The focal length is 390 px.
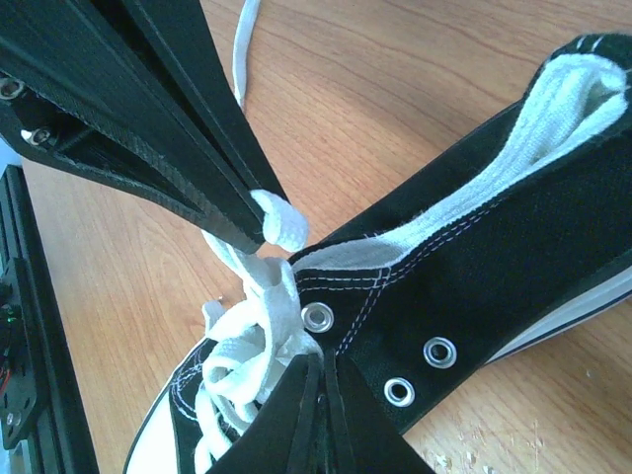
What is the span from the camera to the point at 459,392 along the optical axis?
0.135 metres

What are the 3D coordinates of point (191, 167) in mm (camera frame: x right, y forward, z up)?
(-26, 80, 14)

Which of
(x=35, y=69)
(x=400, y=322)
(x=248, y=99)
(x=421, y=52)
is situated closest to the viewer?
(x=35, y=69)

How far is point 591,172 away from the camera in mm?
91

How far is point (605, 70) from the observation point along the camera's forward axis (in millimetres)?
69

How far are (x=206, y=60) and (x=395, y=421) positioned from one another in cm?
10.9

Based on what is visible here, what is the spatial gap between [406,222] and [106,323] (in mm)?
260

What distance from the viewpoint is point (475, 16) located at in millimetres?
162

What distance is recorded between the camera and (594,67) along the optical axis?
0.070 m

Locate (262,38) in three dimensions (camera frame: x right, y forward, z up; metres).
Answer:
(-0.035, 0.248, 0.128)

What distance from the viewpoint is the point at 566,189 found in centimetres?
9.4

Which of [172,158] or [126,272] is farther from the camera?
[126,272]

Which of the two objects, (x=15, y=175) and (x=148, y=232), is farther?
(x=15, y=175)

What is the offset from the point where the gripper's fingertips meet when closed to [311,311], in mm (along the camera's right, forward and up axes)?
(-3, 22, 11)

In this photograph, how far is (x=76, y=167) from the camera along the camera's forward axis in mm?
103

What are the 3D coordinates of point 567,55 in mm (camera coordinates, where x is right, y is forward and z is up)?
(47, 72, 34)

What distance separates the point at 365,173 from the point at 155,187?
4.09 inches

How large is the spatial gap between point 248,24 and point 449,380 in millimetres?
248

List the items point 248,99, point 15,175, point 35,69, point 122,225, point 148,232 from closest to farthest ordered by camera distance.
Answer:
point 35,69, point 248,99, point 148,232, point 122,225, point 15,175

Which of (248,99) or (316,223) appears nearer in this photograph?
(316,223)

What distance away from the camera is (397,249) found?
116 mm

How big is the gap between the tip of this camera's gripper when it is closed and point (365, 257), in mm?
38

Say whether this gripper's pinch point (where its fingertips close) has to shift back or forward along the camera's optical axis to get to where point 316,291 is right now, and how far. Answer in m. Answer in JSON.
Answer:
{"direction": "forward", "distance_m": 0.023}

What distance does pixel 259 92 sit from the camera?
0.782ft

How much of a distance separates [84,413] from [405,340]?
0.279m

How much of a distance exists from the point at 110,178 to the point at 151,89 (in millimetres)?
37

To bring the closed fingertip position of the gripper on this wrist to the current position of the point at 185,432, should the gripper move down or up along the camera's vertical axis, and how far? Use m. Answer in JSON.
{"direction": "down", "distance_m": 0.046}
